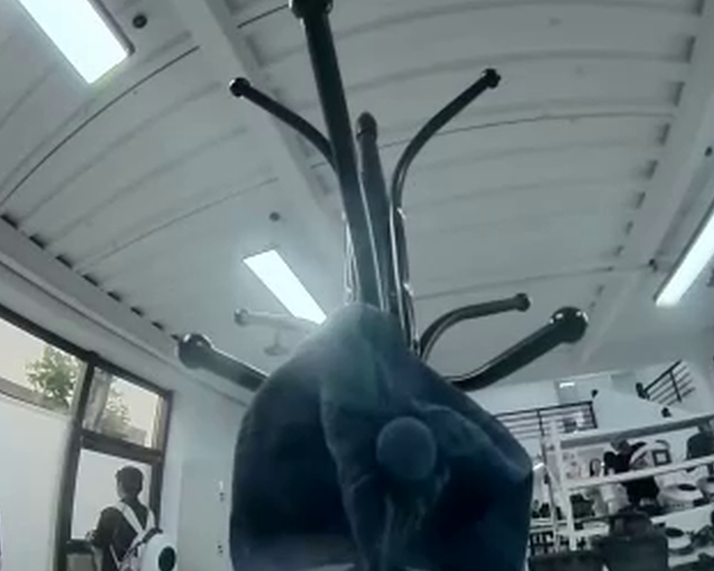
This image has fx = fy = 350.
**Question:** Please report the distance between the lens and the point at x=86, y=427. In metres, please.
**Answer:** Approx. 2.21 metres

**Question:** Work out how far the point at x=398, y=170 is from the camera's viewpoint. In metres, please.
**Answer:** Approx. 0.36 metres

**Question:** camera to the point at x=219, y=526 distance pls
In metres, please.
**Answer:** Approx. 2.27 metres

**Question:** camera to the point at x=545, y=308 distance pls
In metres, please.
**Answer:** Approx. 2.72 metres

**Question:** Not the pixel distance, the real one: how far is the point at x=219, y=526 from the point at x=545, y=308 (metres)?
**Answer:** Approx. 3.31 metres

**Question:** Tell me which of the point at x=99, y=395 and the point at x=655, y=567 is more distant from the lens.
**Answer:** The point at x=99, y=395

